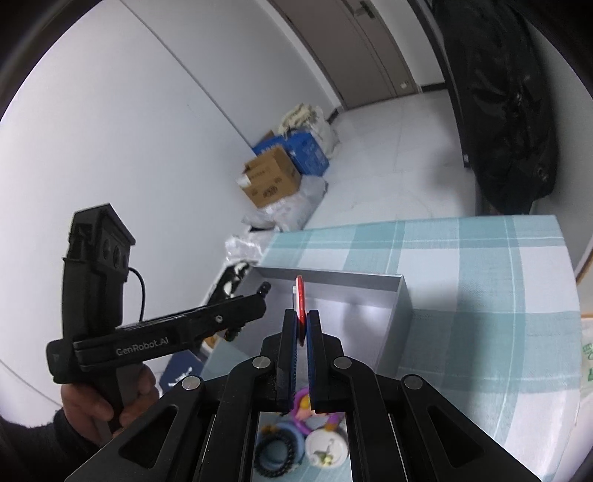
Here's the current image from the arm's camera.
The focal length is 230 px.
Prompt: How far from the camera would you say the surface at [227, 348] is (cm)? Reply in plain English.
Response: Approximately 29.0cm.

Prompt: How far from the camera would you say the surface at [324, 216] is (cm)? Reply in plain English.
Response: 110.4cm, roughly.

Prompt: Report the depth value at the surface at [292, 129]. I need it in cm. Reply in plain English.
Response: Estimated at 126.6cm.

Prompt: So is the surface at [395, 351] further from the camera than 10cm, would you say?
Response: Yes.

